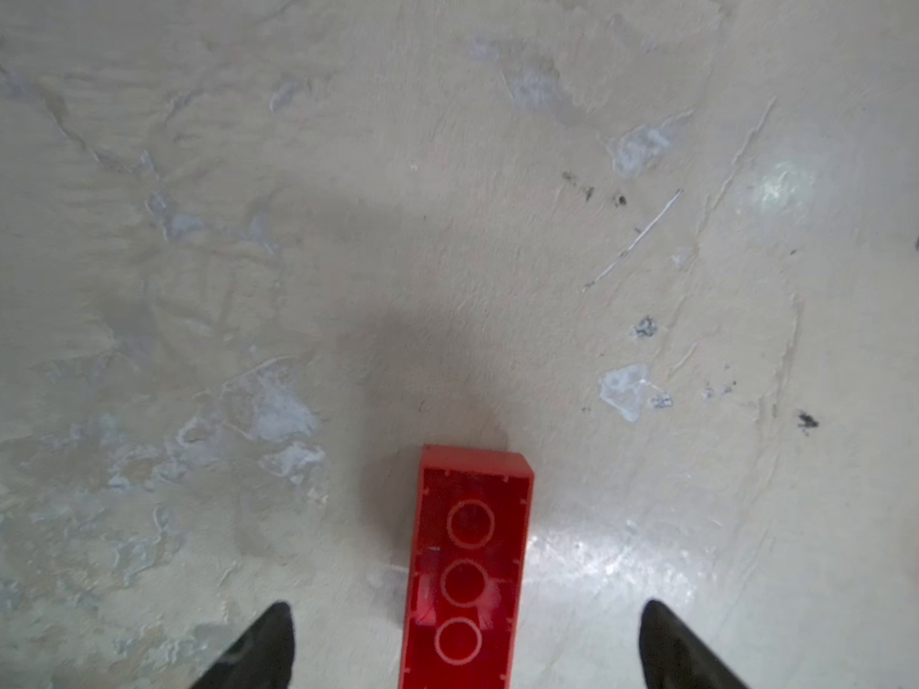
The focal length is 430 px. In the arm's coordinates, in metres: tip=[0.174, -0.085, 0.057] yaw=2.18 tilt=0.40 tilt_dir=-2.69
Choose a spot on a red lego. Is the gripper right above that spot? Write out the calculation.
Red lego: pixel (470, 537)
Going straight down, the gripper lands at: (454, 563)
Error right in the image ≈ 0.005 m
Error up in the image ≈ 0.007 m
Image right, in the arm's axes = (cos(yaw), sin(yaw)) = (cos(2.18), sin(2.18)) = (-0.572, 0.820)
Image up, in the arm's axes = (-sin(yaw), cos(yaw)) = (-0.820, -0.572)
Move = error right × image right + error up × image up = 0.005 × (-0.572, 0.820) + 0.007 × (-0.820, -0.572) = (-0.009, 0.000) m
New position = tip + move = (0.174, -0.085) + (-0.009, 0.000) = (0.165, -0.085) m
Length of the move = √((-0.009)² + 0.000²) = 0.009 m
Lined up (within 0.02 m)? 0.009 < 0.02, so yes
